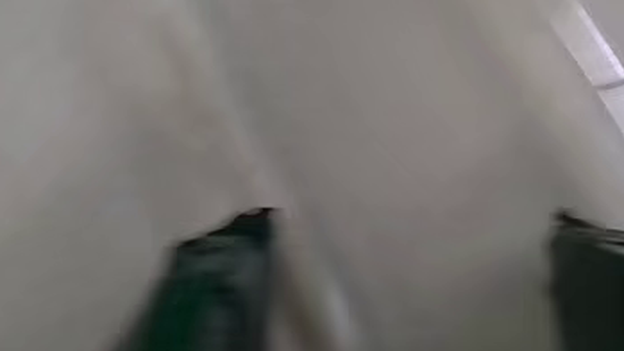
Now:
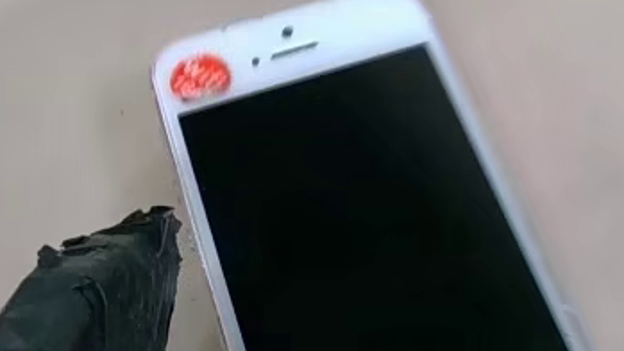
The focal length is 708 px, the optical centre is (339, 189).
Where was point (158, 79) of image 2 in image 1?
moved
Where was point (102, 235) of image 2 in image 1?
on the gripper
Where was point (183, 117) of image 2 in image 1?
moved
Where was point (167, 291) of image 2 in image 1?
on the gripper
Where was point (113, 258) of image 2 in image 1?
on the gripper
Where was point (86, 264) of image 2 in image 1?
on the gripper
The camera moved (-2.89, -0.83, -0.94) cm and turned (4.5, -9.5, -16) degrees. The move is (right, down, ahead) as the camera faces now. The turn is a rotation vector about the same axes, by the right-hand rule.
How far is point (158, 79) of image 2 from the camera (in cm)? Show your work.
Match in image 1: it moved, so can't triangulate
Depth: about 14.5 cm
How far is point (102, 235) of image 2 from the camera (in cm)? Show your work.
Match in image 1: it moves with the camera, so can't triangulate
Depth: about 9.3 cm
